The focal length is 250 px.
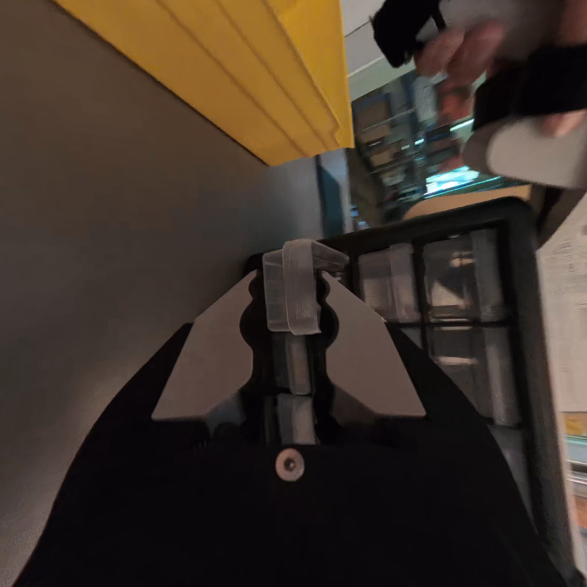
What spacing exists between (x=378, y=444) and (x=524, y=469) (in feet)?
0.47

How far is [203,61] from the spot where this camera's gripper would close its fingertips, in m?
0.16

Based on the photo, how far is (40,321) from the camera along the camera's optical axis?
0.12 m

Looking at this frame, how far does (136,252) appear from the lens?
6.41 inches

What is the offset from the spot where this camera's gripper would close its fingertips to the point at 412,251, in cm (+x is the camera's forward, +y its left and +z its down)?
(1.8, -8.4, -1.6)

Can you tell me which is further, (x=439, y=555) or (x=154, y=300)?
(x=154, y=300)

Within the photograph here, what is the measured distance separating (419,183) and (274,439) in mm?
5296

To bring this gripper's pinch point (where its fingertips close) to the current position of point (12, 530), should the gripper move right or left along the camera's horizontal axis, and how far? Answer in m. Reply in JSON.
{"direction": "left", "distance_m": 0.122}

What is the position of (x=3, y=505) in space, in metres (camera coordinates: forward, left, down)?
(0.107, 0.126, 0.092)

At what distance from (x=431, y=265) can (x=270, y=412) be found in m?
0.19

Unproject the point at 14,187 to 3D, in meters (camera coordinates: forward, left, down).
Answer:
(0.118, 0.133, -0.050)

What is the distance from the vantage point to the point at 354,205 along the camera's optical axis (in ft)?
10.84

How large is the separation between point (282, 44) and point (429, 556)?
0.23 metres

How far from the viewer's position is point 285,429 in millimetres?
231

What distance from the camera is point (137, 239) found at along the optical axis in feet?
0.54

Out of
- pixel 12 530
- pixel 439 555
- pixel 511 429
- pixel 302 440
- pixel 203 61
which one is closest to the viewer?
pixel 439 555

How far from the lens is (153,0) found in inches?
5.18

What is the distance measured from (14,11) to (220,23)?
100mm

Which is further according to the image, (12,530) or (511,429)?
(511,429)

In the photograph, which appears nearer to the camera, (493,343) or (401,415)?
(401,415)

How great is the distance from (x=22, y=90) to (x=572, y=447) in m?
4.78

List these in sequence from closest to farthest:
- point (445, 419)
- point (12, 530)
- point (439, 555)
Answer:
point (439, 555), point (445, 419), point (12, 530)

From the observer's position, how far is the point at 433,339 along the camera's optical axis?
167mm

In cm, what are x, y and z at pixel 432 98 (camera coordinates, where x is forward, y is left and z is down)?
(273.5, -154.6, -216.1)

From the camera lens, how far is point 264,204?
0.953 ft

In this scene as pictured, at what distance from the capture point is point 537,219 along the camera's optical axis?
14.3cm

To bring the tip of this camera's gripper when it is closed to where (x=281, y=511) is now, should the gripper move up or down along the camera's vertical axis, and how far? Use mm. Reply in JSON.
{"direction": "down", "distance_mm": 52}
